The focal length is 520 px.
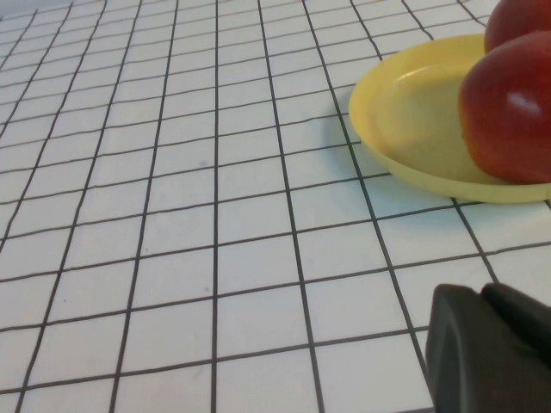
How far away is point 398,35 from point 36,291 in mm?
372

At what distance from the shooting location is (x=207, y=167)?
0.378 m

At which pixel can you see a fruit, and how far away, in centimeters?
[508,107], 27.0 centimeters

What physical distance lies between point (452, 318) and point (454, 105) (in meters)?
0.317

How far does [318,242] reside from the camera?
0.307 metres

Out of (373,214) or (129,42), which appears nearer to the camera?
(373,214)

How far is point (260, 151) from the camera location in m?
0.383

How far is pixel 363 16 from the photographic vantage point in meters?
0.523

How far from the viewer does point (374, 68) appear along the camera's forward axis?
0.397 meters

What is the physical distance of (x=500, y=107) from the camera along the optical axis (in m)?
0.273

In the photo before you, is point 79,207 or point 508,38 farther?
point 79,207

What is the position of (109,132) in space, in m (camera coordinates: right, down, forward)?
(-0.135, -0.071, 0.435)

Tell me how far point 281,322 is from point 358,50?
0.299 metres

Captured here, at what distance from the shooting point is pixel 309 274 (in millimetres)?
290

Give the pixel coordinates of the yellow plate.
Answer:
(414,111)

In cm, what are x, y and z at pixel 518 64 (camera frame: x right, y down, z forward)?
(12.5, -7.8, 26.8)

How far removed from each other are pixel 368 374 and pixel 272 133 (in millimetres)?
213

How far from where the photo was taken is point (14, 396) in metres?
0.262

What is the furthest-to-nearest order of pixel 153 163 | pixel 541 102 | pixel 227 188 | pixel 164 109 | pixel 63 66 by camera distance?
pixel 63 66, pixel 164 109, pixel 153 163, pixel 227 188, pixel 541 102
